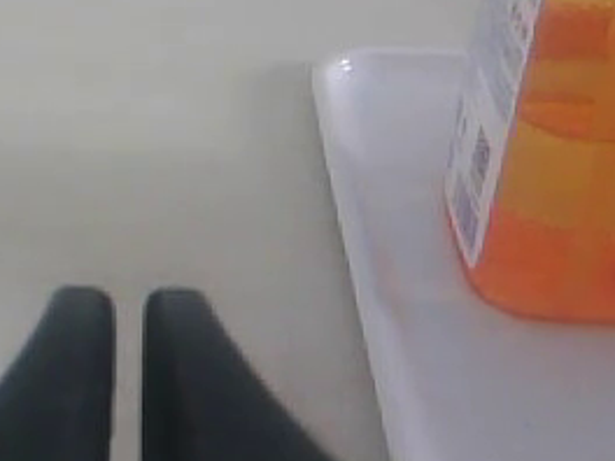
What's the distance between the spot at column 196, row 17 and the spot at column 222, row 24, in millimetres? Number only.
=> 14
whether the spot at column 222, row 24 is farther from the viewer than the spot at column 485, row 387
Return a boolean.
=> true
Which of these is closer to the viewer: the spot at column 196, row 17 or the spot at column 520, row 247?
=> spot at column 520, row 247
